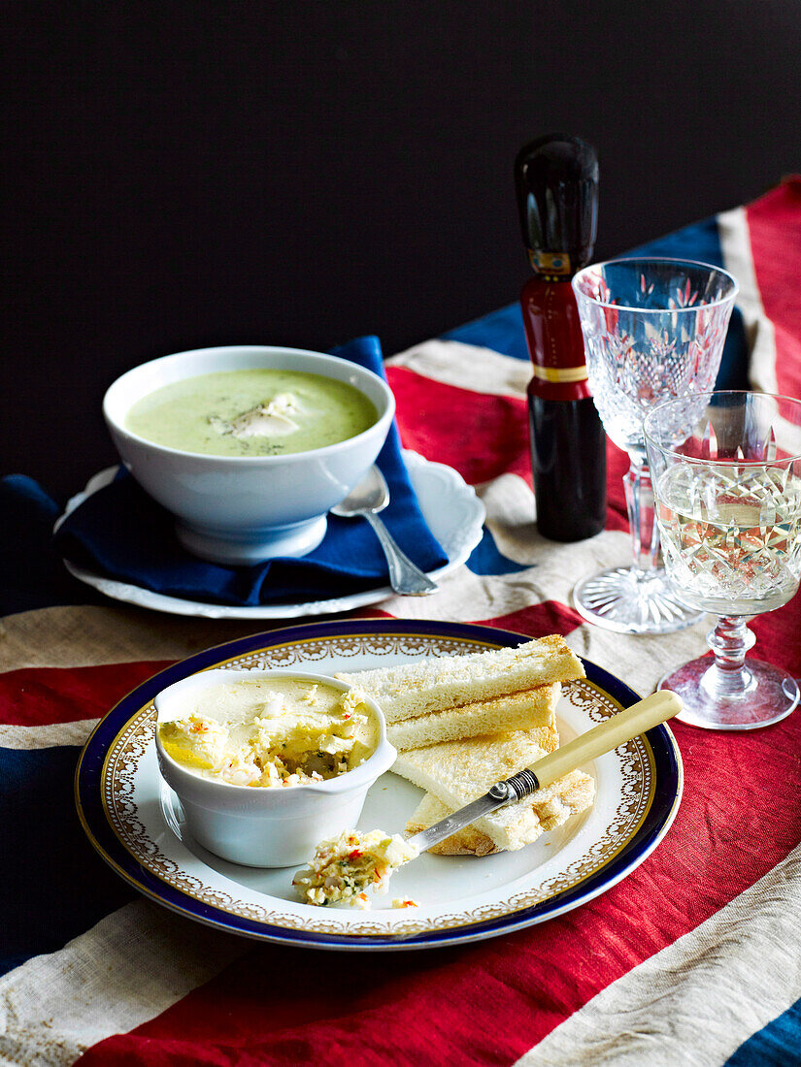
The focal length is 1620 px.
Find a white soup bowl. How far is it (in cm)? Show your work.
Pixel: (246, 483)
Edges: (117, 449), (367, 468)
Apparent span = √((367 − 117)² + (468 − 449)²) = 251 px
Real span ≈ 13.1 cm
Depth = focal length × real span / apparent span = 1620 × 13.1 / 251 = 84.5 cm
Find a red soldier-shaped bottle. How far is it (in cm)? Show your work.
Pixel: (559, 337)
Edges: (553, 135), (569, 537)
Apparent span = √((569 − 553)² + (537 − 135)²) = 402 px
Real span ≈ 21.7 cm
Depth = focal length × real span / apparent span = 1620 × 21.7 / 402 = 87.4 cm
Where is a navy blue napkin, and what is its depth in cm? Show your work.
Pixel: (318, 574)
Edges: (62, 555), (424, 520)
Apparent span = √((424 − 62)² + (555 − 520)²) = 364 px
Real span ≈ 19.3 cm
Depth = focal length × real span / apparent span = 1620 × 19.3 / 364 = 85.9 cm
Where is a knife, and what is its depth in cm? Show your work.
Pixel: (556, 764)
Edges: (414, 845), (676, 695)
Apparent span = √((676 − 414)² + (845 − 695)²) = 302 px
Real span ≈ 12.5 cm
Depth = focal length × real span / apparent span = 1620 × 12.5 / 302 = 67.1 cm
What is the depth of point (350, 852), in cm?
63.9
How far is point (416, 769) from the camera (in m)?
0.70
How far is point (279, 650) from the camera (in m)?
0.77
